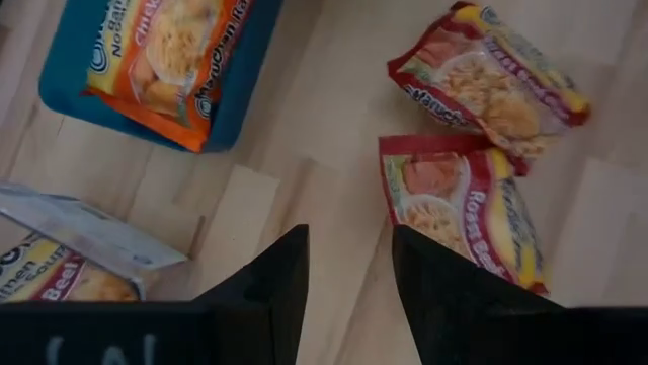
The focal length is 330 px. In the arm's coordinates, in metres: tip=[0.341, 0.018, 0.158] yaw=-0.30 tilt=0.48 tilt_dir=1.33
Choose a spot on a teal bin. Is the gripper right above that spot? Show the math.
Teal bin: pixel (62, 85)
Spot straight below the gripper: (345, 233)
Offset right in the picture: about -0.194 m
Offset up in the picture: about 0.100 m
Picture right, in the arm's axes = (cos(yaw), sin(yaw)) = (cos(-0.30), sin(-0.30)) = (0.955, -0.296)
Picture up, in the arm's axes = (-sin(yaw), cos(yaw)) = (0.296, 0.955)
Move = offset right * picture right + offset up * picture up = -0.194 * (0.955, -0.296) + 0.100 * (0.296, 0.955) = (-0.156, 0.153) m
Target = tip + move = (0.341, 0.018) + (-0.156, 0.153) = (0.185, 0.171) m
Distance to move = sqrt((-0.156)^2 + 0.153^2) = 0.219 m
Lined up (within 0.02 m)? 0.219 >= 0.02, so no
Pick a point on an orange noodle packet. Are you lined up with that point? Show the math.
Orange noodle packet: pixel (165, 39)
Spot straight below the gripper: (345, 233)
Offset right in the picture: about -0.110 m
Offset up in the picture: about 0.117 m
Picture right, in the arm's axes = (cos(yaw), sin(yaw)) = (cos(-0.30), sin(-0.30)) = (0.955, -0.296)
Picture up, in the arm's axes = (-sin(yaw), cos(yaw)) = (0.296, 0.955)
Move = offset right * picture right + offset up * picture up = -0.110 * (0.955, -0.296) + 0.117 * (0.296, 0.955) = (-0.070, 0.144) m
Target = tip + move = (0.341, 0.018) + (-0.070, 0.144) = (0.271, 0.162) m
Distance to move = sqrt((-0.070)^2 + 0.144^2) = 0.160 m
Lined up (within 0.02 m)? 0.160 >= 0.02, so no
